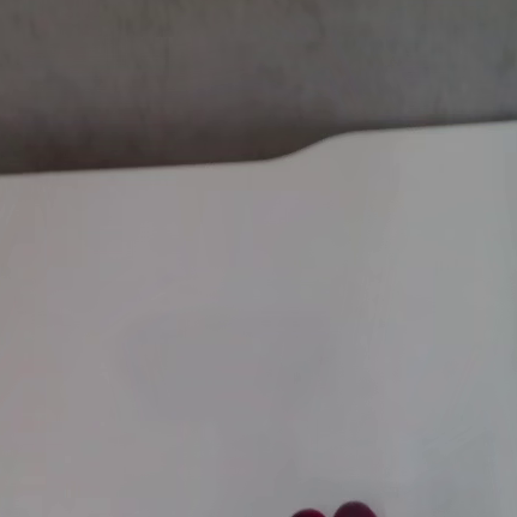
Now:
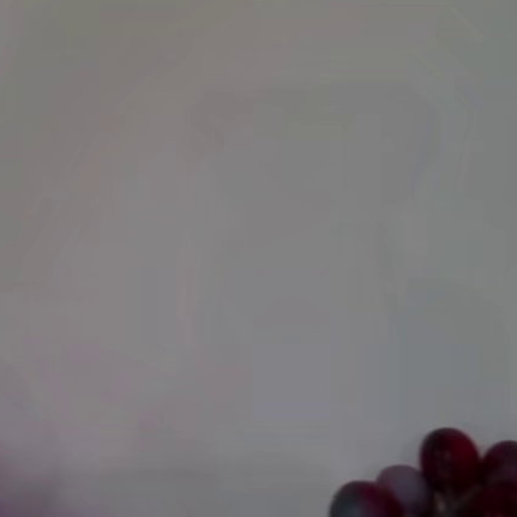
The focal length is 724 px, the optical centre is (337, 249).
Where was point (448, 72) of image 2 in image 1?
[272, 292]
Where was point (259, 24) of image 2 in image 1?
[116, 276]
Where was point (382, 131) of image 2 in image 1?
[222, 348]
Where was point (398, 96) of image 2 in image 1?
[234, 317]
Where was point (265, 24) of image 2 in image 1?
[121, 275]
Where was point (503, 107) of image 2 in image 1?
[317, 314]
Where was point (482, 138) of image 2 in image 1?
[304, 341]
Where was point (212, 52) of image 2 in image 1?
[76, 304]
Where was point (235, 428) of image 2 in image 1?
out of view
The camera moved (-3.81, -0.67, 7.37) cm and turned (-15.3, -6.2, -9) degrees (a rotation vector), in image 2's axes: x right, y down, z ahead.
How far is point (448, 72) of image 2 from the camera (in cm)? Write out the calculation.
Same point in image 1: (272, 292)
Lens distortion: small
Corrected for the turn = (272, 292) rotated by (15.3, 6.2, 9) degrees = (360, 92)
Parallax in x = 360 − 448 = -88 px
Pixels from centre = 360 − 337 = 23 px
Depth = (focal length × move right − pixels from centre × move ahead) ÷ parallax = (724 × (-3.81) − 23 × 7.37) ÷ (-88) = (-2758.44 − 169.51) ÷ (-88) = -2927.95 ÷ (-88) = 33.3 cm
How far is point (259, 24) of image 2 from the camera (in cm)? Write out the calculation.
Same point in image 1: (116, 276)
Lens distortion: small
Corrected for the turn = (116, 276) rotated by (15.3, 6.2, 9) degrees = (208, 53)
Parallax in x = 208 − 259 = -51 px
Pixels from centre = 208 − 337 = -129 px
Depth = (focal length × move right − pixels from centre × move ahead) ÷ parallax = (724 × (-3.81) − (-129) × 7.37) ÷ (-51) = (-2758.44 − (-950.73)) ÷ (-51) = -1807.71 ÷ (-51) = 35.4 cm
